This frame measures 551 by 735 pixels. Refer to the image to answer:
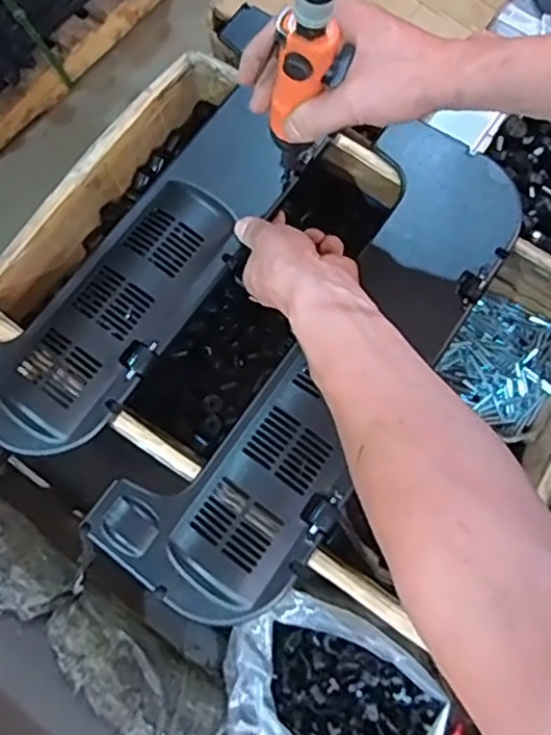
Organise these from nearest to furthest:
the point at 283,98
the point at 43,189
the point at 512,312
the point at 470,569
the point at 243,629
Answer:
the point at 470,569 < the point at 283,98 < the point at 243,629 < the point at 512,312 < the point at 43,189

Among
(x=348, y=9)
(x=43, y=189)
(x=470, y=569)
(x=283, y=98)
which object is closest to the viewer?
(x=470, y=569)

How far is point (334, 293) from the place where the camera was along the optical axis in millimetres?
488

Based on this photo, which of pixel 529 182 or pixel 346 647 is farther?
pixel 529 182

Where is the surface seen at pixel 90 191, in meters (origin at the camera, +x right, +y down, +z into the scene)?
(-0.181, -0.178, 0.661)

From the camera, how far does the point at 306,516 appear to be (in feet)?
1.86

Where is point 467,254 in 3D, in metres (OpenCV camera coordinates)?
(0.176, -0.106, 0.598)

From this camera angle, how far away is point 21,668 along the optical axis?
561mm

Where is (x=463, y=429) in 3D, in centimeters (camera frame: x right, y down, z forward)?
(11.5, 3.4, 41.6)

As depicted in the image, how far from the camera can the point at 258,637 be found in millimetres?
574

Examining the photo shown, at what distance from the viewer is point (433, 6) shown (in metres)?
0.71

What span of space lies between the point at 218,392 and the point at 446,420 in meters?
0.36

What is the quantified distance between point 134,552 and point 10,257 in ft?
0.94

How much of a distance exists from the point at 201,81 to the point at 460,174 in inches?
11.95

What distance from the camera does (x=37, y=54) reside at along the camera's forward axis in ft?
4.84

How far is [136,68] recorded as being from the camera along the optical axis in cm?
162.0

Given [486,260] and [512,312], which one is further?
[512,312]

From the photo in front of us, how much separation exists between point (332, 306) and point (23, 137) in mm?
1376

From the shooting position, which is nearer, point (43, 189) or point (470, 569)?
point (470, 569)

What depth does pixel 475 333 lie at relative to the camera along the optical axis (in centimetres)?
73.3

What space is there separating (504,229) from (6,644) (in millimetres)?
530

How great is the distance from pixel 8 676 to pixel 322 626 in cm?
24.0

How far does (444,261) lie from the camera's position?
1.964 ft
